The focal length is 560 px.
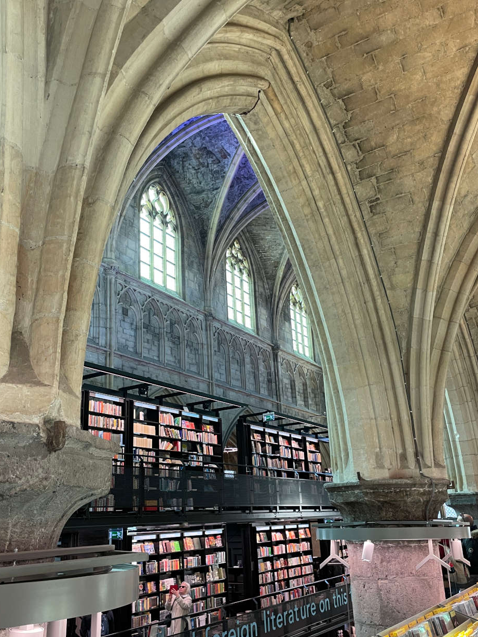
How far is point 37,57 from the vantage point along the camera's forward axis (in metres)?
2.78

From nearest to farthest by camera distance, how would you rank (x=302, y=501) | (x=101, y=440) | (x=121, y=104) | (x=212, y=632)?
(x=101, y=440) → (x=121, y=104) → (x=212, y=632) → (x=302, y=501)

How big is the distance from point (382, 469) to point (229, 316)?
459 inches

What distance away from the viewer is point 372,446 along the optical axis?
6.24 meters

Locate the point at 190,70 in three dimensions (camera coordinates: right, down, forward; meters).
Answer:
(-0.40, -2.01, 4.62)

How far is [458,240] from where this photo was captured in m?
7.67

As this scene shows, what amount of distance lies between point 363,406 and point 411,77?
3.89 m

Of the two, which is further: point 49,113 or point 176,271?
point 176,271

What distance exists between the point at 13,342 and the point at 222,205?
47.8ft

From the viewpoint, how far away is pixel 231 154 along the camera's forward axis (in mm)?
16134

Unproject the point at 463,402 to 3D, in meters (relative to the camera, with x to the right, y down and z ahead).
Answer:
(4.36, 1.63, 10.92)

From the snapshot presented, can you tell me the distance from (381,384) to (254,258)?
13395mm

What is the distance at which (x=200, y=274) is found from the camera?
16.4 m

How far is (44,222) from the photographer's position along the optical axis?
2.76 metres

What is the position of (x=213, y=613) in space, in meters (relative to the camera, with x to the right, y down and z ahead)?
(-0.45, 5.25, 9.77)

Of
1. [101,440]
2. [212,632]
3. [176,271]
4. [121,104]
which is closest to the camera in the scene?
[101,440]

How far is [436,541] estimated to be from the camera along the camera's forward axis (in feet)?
21.0

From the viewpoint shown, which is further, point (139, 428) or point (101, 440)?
point (139, 428)

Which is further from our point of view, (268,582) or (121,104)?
(268,582)

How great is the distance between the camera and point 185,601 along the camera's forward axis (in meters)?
7.54

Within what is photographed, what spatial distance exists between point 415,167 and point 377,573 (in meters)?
4.78

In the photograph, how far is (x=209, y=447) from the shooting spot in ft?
38.4

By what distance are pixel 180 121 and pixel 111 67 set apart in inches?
64.4
